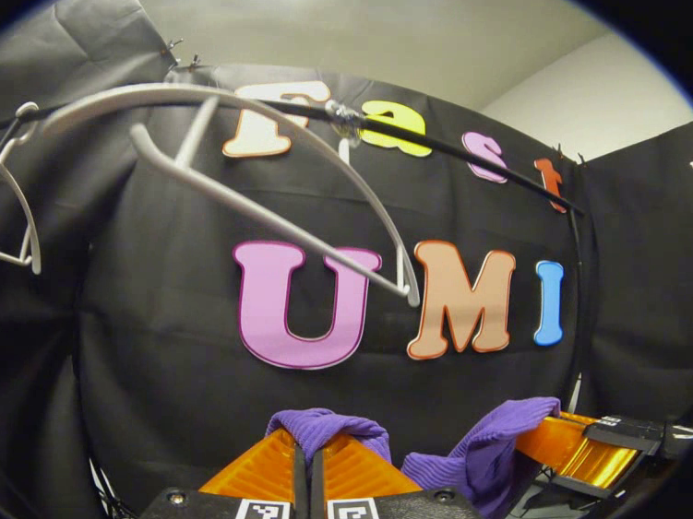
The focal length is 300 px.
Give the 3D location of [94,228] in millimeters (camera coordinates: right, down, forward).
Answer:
(-479, -85, 413)

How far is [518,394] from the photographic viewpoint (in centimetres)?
61.5

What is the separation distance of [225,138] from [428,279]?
59.3 centimetres

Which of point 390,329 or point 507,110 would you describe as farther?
point 507,110

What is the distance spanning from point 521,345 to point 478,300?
0.221 m

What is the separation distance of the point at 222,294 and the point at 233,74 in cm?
79.0

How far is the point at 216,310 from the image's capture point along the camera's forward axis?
50.1cm

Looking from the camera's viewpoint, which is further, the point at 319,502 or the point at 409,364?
the point at 409,364

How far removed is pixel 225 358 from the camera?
47.9 cm

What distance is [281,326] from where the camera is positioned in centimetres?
52.7

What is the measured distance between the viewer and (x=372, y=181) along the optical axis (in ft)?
2.141

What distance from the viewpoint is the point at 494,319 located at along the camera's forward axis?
0.636 m

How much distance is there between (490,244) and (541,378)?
473 mm

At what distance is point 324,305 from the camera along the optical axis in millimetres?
562

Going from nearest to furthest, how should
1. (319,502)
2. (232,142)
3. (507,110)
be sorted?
(319,502) < (232,142) < (507,110)

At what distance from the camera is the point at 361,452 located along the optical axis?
0.321 ft

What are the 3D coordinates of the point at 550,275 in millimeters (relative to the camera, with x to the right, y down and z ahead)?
(600, 34, 710)

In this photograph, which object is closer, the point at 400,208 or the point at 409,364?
the point at 409,364

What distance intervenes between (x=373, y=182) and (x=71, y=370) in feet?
2.622

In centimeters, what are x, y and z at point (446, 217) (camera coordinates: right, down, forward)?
(23.8, -11.6, 66.7)

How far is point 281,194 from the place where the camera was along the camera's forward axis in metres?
0.599

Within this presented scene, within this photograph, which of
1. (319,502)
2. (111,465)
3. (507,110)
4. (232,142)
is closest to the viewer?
(319,502)

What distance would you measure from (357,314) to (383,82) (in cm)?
84.8
